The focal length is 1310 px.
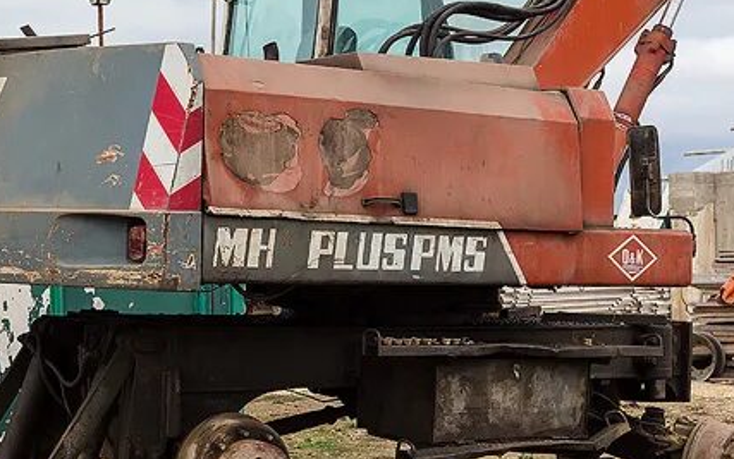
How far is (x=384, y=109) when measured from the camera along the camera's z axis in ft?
16.3

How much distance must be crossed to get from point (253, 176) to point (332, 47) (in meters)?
1.15

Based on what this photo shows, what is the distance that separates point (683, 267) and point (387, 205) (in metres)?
1.56

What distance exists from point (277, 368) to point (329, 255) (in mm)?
868

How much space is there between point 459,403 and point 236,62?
1707 millimetres

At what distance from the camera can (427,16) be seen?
615 cm

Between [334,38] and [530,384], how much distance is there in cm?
172

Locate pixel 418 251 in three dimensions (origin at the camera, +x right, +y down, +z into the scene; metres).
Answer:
(0.20, 0.09, 4.99)

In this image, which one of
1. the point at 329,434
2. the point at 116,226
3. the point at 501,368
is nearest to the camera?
the point at 116,226

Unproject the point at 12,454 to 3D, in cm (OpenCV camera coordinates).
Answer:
(-157, 100, 578)

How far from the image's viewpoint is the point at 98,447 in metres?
5.29

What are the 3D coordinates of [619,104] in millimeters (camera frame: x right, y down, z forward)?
(1181, -586, 6121)

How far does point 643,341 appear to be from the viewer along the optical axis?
6.18 meters

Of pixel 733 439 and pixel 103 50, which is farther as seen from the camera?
pixel 733 439

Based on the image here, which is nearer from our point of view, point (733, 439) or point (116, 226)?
point (116, 226)

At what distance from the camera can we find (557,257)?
538 centimetres

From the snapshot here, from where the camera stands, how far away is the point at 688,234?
5.79 meters

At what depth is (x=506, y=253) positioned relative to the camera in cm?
521

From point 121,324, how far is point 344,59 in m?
1.41

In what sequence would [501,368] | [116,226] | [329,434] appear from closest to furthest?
[116,226], [501,368], [329,434]

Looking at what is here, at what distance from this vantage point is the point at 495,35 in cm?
580

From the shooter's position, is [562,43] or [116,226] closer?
[116,226]

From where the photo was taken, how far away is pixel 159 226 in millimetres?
4502
